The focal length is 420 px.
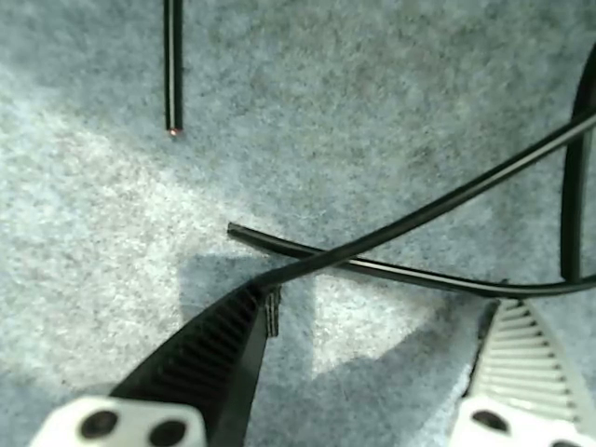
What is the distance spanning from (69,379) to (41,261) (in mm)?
38

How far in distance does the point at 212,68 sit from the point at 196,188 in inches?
1.27

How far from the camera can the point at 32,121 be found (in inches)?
4.33

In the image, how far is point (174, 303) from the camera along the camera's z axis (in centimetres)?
12.4

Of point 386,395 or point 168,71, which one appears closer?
point 168,71

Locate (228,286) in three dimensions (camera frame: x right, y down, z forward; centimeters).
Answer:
(-2.1, 1.8, 12.5)

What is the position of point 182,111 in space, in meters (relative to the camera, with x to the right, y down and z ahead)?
(-0.031, -0.030, 0.113)

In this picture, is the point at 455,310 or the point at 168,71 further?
the point at 455,310

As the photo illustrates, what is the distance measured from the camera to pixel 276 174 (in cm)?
12.0

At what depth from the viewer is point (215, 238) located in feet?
0.399

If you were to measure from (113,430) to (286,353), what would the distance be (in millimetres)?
66

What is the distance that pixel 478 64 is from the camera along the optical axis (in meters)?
0.119

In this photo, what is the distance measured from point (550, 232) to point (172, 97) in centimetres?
11.8

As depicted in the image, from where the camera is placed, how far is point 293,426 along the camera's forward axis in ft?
0.450

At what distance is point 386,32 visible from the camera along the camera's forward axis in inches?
4.52

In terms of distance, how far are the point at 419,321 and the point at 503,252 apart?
0.033 metres

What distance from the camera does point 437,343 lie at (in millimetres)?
134

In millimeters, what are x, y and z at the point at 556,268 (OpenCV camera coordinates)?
(81, 14, 132)

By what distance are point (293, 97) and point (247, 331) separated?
0.208 ft

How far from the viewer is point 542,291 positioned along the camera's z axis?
0.119 m

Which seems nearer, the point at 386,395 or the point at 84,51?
the point at 84,51
